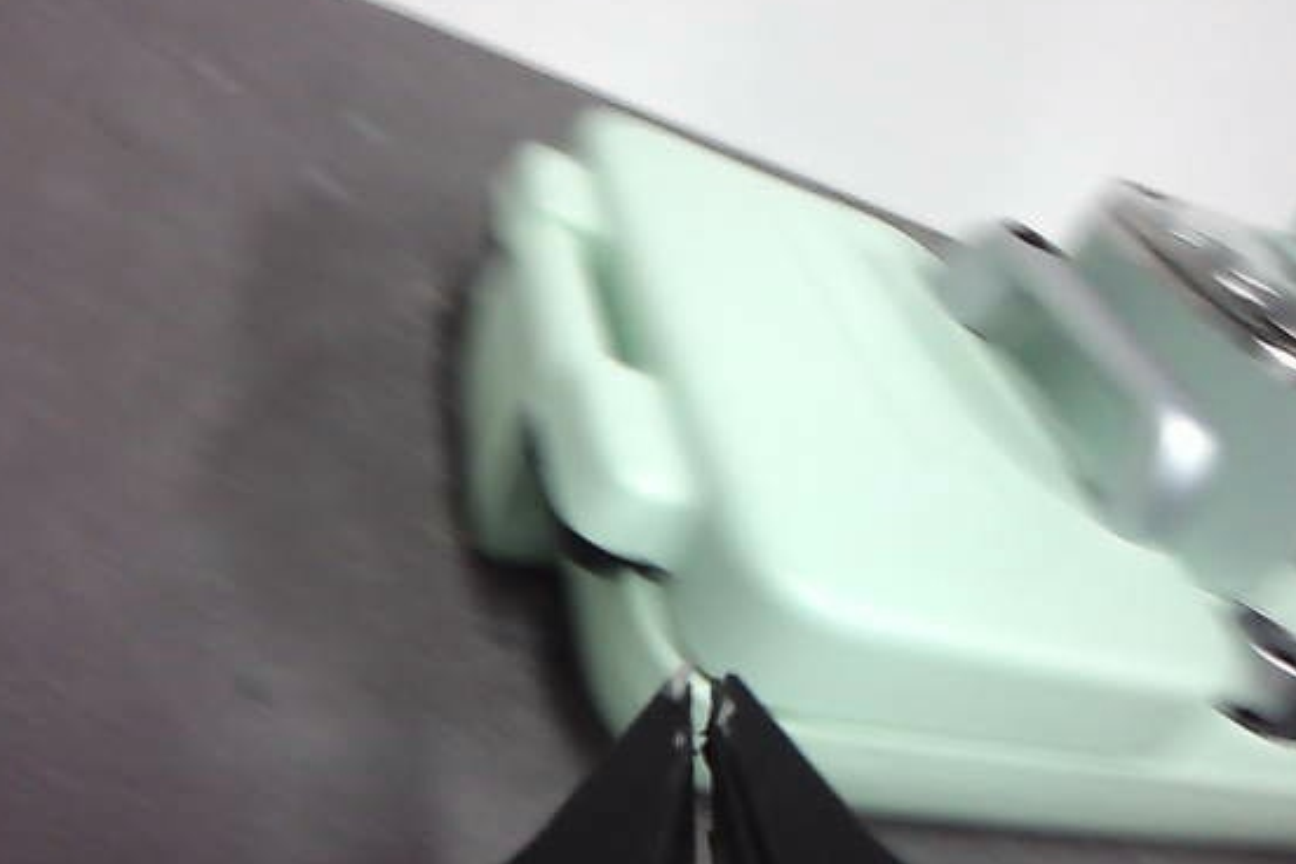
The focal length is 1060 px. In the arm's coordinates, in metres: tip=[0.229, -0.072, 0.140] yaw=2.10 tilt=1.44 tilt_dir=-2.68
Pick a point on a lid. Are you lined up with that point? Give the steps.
Lid: at (1257, 280)
Spot straight below the gripper: below the picture
Error right in the picture ≈ 0.189 m
Error up in the picture ≈ 0.259 m
Picture right, in the arm's axes = (cos(yaw), sin(yaw)) = (cos(2.10), sin(2.10)) = (-0.505, 0.863)
Picture up, in the arm's axes = (-sin(yaw), cos(yaw)) = (-0.863, -0.505)
Move = error right · picture right + error up · picture up = 0.189 · (-0.505, 0.863) + 0.259 · (-0.863, -0.505) = (-0.319, 0.032) m
Target = tip + move = (0.229, -0.072) + (-0.319, 0.032) = (-0.090, -0.040) m
Length of the move = √((-0.319)² + 0.032²) = 0.321 m
Lined up (within 0.02 m)? 0.321 ≥ 0.02, so no
